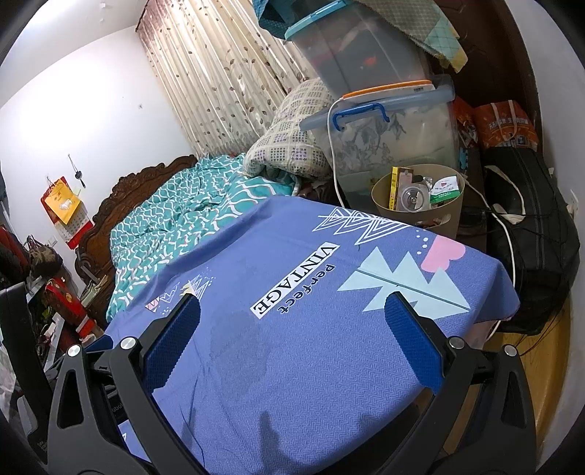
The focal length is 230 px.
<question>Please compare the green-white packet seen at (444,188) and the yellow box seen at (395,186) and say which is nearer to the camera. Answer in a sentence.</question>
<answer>That would be the green-white packet.</answer>
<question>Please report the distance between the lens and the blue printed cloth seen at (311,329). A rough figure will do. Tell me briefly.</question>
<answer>Roughly 254 mm.</answer>
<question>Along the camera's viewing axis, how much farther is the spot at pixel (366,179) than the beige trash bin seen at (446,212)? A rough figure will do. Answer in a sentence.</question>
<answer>It's 303 mm deeper.</answer>
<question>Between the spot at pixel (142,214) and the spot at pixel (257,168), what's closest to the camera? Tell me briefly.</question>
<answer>Going with the spot at pixel (257,168).</answer>
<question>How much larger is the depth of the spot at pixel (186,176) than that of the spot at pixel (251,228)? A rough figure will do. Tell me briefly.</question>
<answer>Estimated 1447 mm.</answer>
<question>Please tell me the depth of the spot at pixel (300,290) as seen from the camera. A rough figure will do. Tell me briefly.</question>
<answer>Around 323 mm.</answer>
